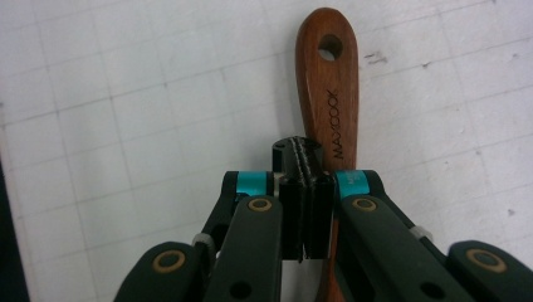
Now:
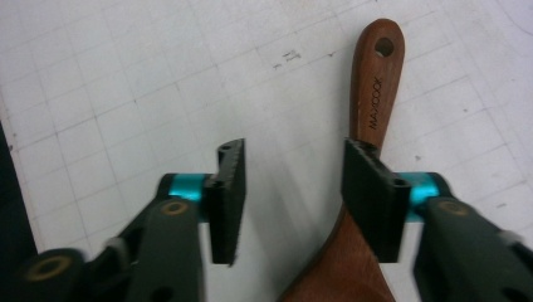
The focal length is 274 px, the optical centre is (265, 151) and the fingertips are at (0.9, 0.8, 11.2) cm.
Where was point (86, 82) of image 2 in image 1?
[102, 49]
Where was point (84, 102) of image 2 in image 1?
[98, 76]
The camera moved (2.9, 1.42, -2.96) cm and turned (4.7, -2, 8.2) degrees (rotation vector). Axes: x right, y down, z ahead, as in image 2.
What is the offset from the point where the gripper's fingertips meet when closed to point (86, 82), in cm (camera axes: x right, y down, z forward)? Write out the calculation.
Match in image 1: (102, 49)
Lens distortion: small
Corrected for the turn = (102, 49) rotated by (-4.7, 2, -8.2) degrees = (108, 98)
Disparity in x = 108 - 86 = 22 px
Pixels from centre = 108 - 265 = -157 px
Depth = (focal length × move right - pixels from centre × move ahead) / disparity = (274 × 2.9 - (-157) × (-2.96)) / 22 = (794.6 - 464.72) / 22 = 329.88 / 22 = 15.0 cm
Right of the camera = (x - centre x) × depth / focal length = (86 - 265) × 15.0 / 274 = -9.8 cm
Down from the camera = (y - centre y) × depth / focal length = (82 - 151) × 15.0 / 274 = -3.8 cm
From the fingertips = (right, down, depth) - fingertips = (-9.8, -3.8, 15.0) - (0.9, 0.8, 11.2) = (-10.7, -4.6, 3.8) cm
Would closing now pinch that exact spot? no
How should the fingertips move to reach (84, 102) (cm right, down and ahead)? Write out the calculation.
Match in image 1: (98, 76)
Lens distortion: small
Corrected for the turn = (98, 76) rotated by (-4.7, 2, -8.2) degrees = (106, 124)
Disparity in x = 106 - 84 = 22 px
Pixels from centre = 106 - 265 = -159 px
Depth = (focal length × move right - pixels from centre × move ahead) / disparity = (274 × 2.9 - (-159) × (-2.96)) / 22 = (794.6 - 470.64) / 22 = 323.96 / 22 = 14.7 cm
Right of the camera = (x - centre x) × depth / focal length = (84 - 265) × 14.7 / 274 = -9.7 cm
Down from the camera = (y - centre y) × depth / focal length = (102 - 151) × 14.7 / 274 = -2.6 cm
From the fingertips = (right, down, depth) - fingertips = (-9.7, -2.6, 14.7) - (0.9, 0.8, 11.2) = (-10.6, -3.4, 3.5) cm
Would closing now pinch that exact spot? no
